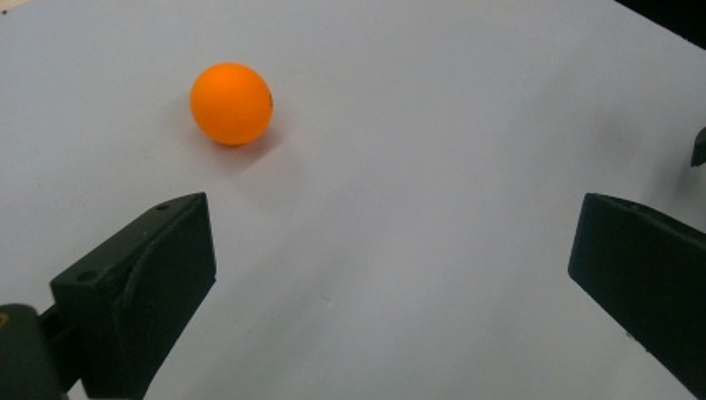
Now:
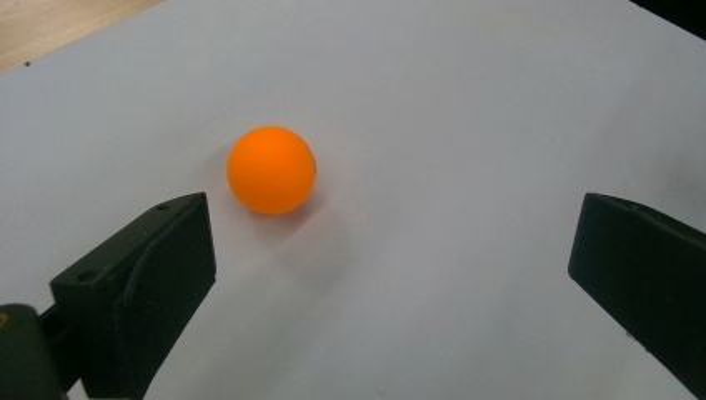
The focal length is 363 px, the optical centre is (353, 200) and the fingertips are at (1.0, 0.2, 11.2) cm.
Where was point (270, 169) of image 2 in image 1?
[229, 99]
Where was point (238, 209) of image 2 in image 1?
[202, 141]
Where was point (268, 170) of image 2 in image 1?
[227, 100]
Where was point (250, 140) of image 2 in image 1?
[211, 75]
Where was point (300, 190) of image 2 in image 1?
[259, 123]
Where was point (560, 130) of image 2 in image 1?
[508, 89]
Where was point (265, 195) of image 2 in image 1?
[225, 124]
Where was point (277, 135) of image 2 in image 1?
[236, 71]
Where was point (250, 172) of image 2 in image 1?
[211, 104]
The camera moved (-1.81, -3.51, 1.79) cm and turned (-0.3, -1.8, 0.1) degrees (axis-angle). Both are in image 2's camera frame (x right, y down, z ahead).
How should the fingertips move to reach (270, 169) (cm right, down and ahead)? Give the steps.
Same point in image 1: (229, 99)
Lens distortion: small
Without the rotation = (229, 99) rotated by (0.3, 1.8, -0.1) degrees = (241, 98)
Shift in y = 98 - 169 = -71 px
Pixels from centre = 98 - 200 = -102 px
Depth = (focal length * move down - pixels from centre * move ahead) / shift = (363 * (-3.51) - (-102) * 1.79) / (-71) = (-1274.13 - (-182.58)) / (-71) = -1091.55 / (-71) = 15.4 cm
Right of the camera = (x - centre x) * depth / focal length = (270 - 353) * 15.4 / 363 = -3.5 cm
Down from the camera = (y - centre y) * depth / focal length = (169 - 200) * 15.4 / 363 = -1.3 cm
Offset = (right, down, depth) - fingertips = (-3.5, -1.3, 15.4) - (1.0, 0.2, 11.2) = (-4.5, -1.5, 4.2) cm
Between the fingers? no
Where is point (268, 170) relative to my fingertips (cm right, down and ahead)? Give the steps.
Same point in image 1: (227, 100)
Lens distortion: small
Without the rotation = (227, 100) rotated by (0.3, 1.8, -0.1) degrees = (239, 99)
Shift in y = 99 - 170 = -71 px
Pixels from centre = 99 - 200 = -101 px
Depth = (focal length * move down - pixels from centre * move ahead) / shift = (363 * (-3.51) - (-101) * 1.79) / (-71) = (-1274.13 - (-180.79)) / (-71) = -1093.34 / (-71) = 15.4 cm
Right of the camera = (x - centre x) * depth / focal length = (268 - 353) * 15.4 / 363 = -3.6 cm
Down from the camera = (y - centre y) * depth / focal length = (170 - 200) * 15.4 / 363 = -1.3 cm
Offset = (right, down, depth) - fingertips = (-3.6, -1.3, 15.4) - (1.0, 0.2, 11.2) = (-4.6, -1.5, 4.2) cm
Between the fingers? no
